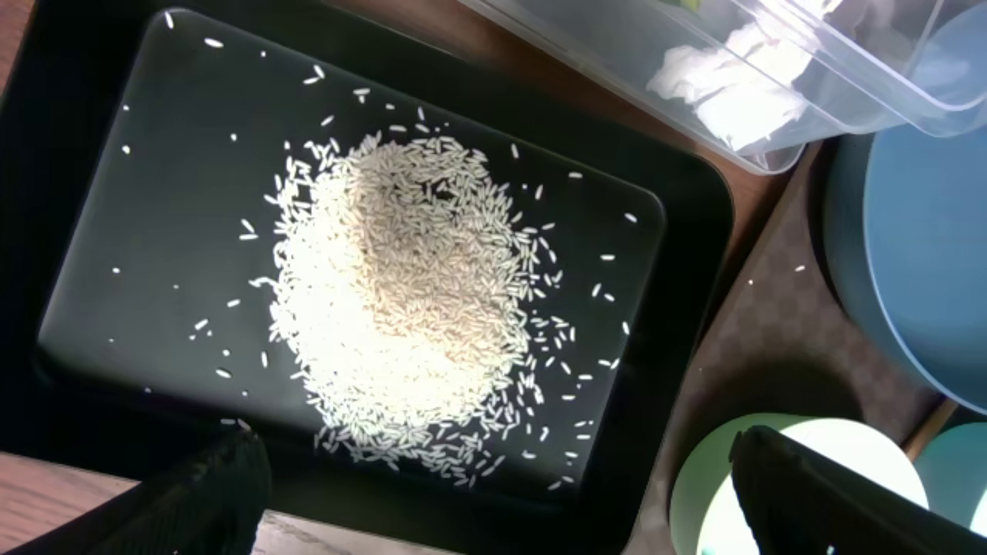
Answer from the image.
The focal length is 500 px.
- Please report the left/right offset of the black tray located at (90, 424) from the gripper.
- left 6.4 in
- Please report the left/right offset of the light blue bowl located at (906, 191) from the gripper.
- right 8.9 in
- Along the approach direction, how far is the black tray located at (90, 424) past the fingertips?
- 3.2 in
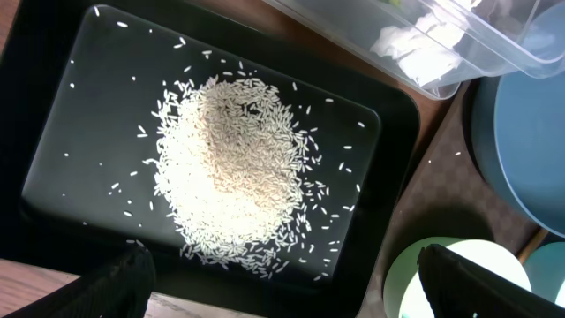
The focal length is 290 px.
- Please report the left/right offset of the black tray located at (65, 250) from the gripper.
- left 6.0 in
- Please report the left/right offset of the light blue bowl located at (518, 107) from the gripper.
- right 8.9 in
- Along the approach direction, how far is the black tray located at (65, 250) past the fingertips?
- 3.1 in
